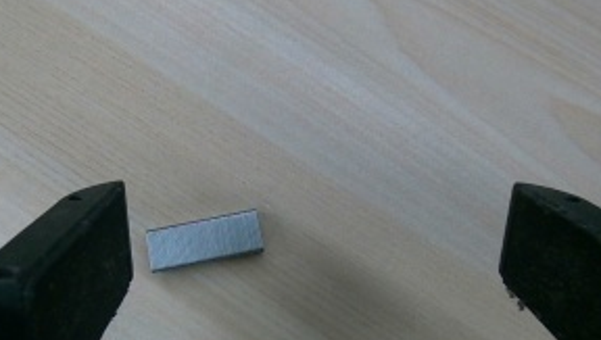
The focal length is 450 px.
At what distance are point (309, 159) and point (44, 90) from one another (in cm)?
9.3

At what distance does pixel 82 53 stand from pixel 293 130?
7.8cm

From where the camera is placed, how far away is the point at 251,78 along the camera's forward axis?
0.509 ft

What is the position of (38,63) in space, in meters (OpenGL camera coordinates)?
(-0.091, 0.037, -0.151)

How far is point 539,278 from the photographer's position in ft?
0.29

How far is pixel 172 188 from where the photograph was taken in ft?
0.48

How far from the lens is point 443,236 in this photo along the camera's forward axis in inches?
5.85

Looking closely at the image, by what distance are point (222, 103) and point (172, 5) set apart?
0.134ft

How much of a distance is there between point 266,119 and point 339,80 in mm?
29

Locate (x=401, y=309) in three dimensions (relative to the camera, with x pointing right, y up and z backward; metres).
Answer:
(0.032, -0.044, -0.143)

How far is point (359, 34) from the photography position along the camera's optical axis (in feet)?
0.53

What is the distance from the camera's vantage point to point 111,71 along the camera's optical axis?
0.15m

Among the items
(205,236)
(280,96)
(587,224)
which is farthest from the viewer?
(280,96)

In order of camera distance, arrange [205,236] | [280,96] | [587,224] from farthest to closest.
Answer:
[280,96]
[205,236]
[587,224]

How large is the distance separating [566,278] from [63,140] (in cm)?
14.5

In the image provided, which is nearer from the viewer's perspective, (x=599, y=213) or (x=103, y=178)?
(x=599, y=213)

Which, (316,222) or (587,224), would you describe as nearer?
(587,224)

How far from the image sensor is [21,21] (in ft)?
0.51

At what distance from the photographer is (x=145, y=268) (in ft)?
0.46

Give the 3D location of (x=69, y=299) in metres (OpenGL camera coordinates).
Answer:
(-0.037, -0.021, -0.070)

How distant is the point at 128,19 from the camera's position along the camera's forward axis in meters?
0.16

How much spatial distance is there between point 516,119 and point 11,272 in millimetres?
153
